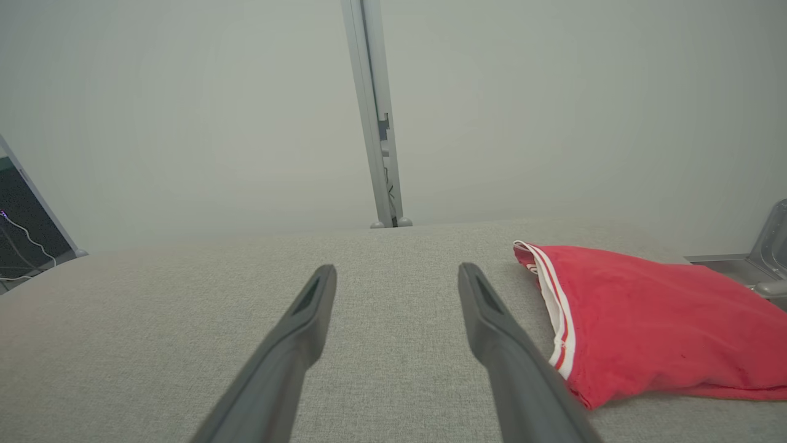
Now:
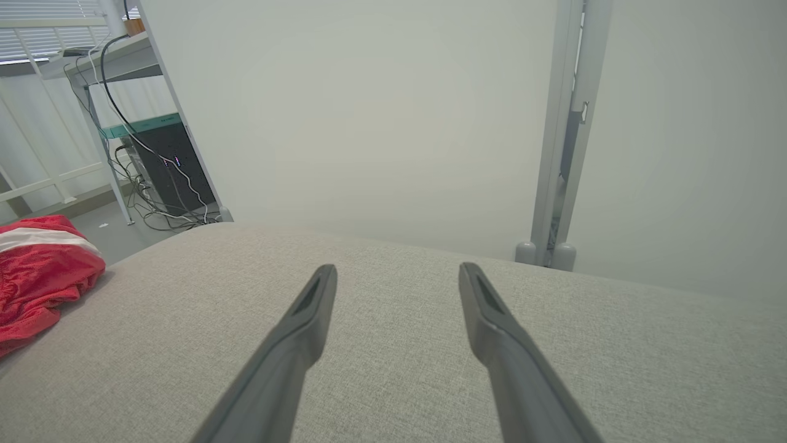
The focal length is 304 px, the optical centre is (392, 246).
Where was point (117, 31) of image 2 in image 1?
out of view
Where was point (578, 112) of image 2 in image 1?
[383, 121]
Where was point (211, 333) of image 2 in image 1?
[104, 320]
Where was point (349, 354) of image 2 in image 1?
[224, 299]
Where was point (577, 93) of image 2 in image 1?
[378, 104]
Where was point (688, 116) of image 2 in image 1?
[448, 116]
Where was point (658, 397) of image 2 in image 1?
[408, 268]
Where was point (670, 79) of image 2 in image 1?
[432, 93]
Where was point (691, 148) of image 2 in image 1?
[456, 137]
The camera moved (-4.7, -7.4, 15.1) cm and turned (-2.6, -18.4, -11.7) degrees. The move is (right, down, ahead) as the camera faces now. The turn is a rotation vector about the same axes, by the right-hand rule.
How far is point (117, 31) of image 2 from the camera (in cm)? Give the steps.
Same point in image 1: out of view, so can't triangulate
Depth by eye ≈ 99.3 cm
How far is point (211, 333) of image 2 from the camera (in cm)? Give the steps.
Same point in image 1: (104, 320)
Lens distortion: small
Without the rotation = (104, 320) rotated by (2.6, 18.4, 11.7) degrees = (245, 253)
Disparity in y = 253 − 333 = -80 px
Pixels from centre = 253 − 246 = 7 px
Depth = (focal length × move down − pixels from centre × move ahead) / disparity = (304 × (-7.4) − 7 × 15.1) / (-80) = (-2249.6 − 105.7) / (-80) = -2355.3 / (-80) = 29.4 cm
